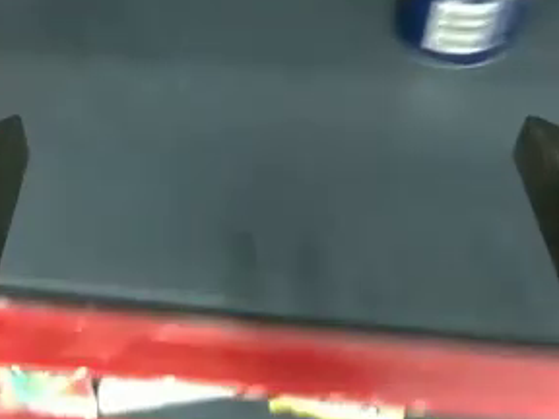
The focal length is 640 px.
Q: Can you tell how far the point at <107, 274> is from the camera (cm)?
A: 27.8 centimeters.
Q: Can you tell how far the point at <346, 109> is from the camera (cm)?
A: 32.0 centimeters.
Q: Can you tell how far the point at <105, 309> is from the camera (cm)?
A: 27.2 centimeters.
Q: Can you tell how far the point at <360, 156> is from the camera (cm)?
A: 30.9 centimeters.
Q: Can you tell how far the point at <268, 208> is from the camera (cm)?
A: 29.5 centimeters.
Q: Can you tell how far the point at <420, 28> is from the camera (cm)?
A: 30.7 centimeters.
